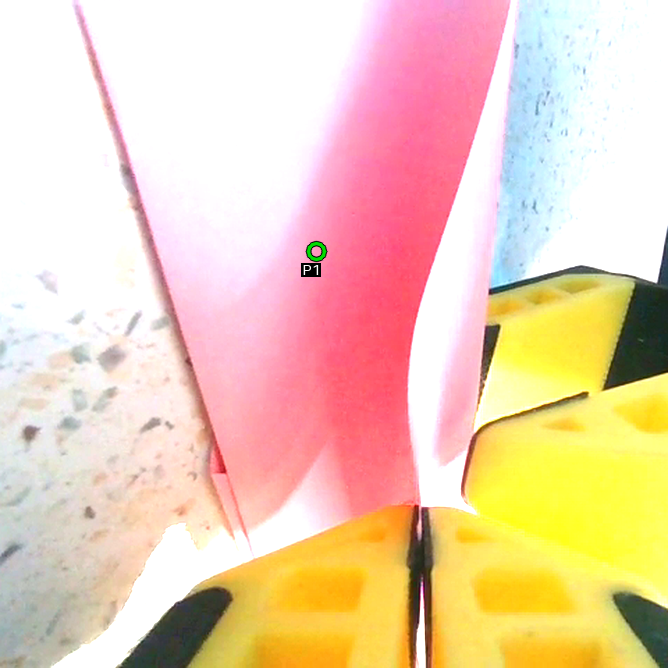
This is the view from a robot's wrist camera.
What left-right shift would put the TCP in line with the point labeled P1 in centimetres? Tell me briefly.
1.7 cm to the left or so.
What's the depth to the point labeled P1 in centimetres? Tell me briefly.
8.7 cm.
